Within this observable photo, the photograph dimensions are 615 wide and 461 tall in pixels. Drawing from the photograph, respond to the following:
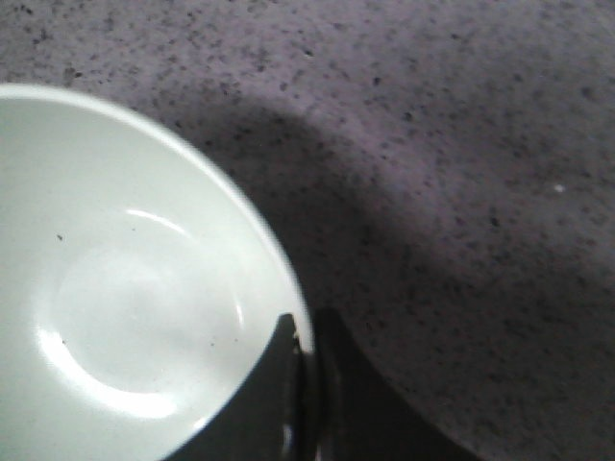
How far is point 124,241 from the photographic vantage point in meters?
0.149

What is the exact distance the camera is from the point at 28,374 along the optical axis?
0.153 meters

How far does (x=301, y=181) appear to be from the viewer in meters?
0.169

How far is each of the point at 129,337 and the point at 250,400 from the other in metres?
0.092

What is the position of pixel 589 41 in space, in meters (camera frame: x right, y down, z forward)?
(0.092, -0.057, 0.154)

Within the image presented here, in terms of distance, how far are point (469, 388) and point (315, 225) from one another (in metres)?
0.075

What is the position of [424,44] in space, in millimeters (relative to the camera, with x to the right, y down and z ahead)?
(41, -60, 162)

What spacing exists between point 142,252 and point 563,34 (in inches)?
6.01

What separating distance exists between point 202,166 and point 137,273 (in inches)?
2.12

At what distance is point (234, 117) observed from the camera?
0.569 ft

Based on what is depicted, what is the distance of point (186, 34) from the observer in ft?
0.578

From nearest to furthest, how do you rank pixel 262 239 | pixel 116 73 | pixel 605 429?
pixel 262 239 < pixel 605 429 < pixel 116 73

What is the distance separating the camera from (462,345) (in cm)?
16.0

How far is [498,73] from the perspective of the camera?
158 millimetres

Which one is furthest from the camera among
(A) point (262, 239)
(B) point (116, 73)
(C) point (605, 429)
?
(B) point (116, 73)

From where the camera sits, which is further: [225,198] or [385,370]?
[385,370]

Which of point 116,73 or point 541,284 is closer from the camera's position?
point 541,284

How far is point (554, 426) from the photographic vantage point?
0.510 feet

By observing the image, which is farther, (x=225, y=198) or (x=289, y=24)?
(x=289, y=24)

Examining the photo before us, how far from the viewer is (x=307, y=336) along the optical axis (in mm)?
100

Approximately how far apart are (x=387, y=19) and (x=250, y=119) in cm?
5.9

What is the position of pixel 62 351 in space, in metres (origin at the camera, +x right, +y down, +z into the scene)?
(-0.079, 0.043, 0.156)

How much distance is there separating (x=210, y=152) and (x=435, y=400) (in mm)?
118
